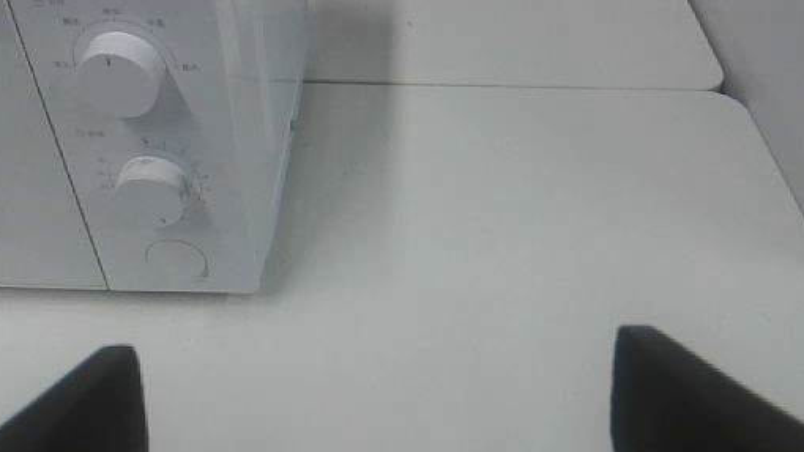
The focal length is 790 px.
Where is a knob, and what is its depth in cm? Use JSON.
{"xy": [120, 70], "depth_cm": 34.2}
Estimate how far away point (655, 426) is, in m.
0.107
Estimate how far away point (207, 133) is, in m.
0.385
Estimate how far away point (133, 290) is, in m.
0.471
